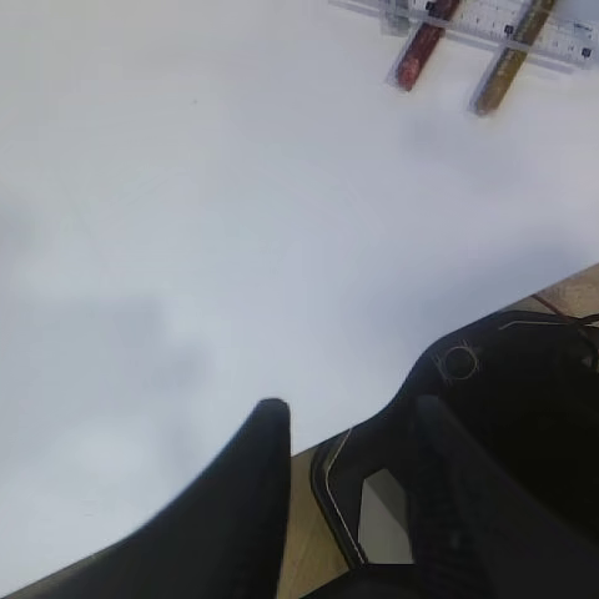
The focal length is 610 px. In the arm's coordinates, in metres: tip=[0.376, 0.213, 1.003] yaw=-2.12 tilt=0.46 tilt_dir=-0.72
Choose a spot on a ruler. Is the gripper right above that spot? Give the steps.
Ruler: pixel (567, 40)
Spot straight below the gripper: (311, 369)
Gap right in the image ≈ 0.156 m
Gap up in the image ≈ 0.202 m
Image right, in the arm's axes = (cos(yaw), sin(yaw)) = (cos(-2.12), sin(-2.12)) = (-0.522, -0.853)
Image up, in the arm's axes = (-sin(yaw), cos(yaw)) = (0.853, -0.522)
Move = gap right × image right + gap up × image up = 0.156 × (-0.522, -0.853) + 0.202 × (0.853, -0.522) = (0.091, -0.239) m
New position = tip + move = (0.376, 0.213) + (0.091, -0.239) = (0.467, -0.026) m
Distance to move = √(0.091² + (-0.239)²) = 0.256 m
Lined up (within 0.02 m)? 0.256 ≥ 0.02, so no
